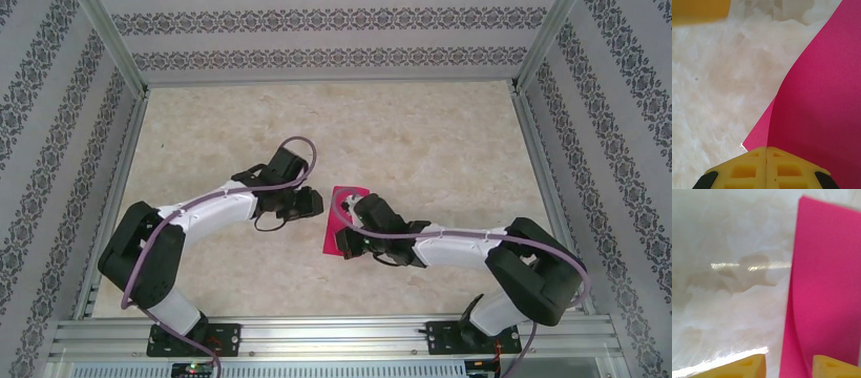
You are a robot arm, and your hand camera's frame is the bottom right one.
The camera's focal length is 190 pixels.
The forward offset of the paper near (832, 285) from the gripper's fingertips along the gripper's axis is 9.5 cm.
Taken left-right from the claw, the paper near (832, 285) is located 4.0 cm right.
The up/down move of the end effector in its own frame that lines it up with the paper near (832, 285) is 0.3 cm up.
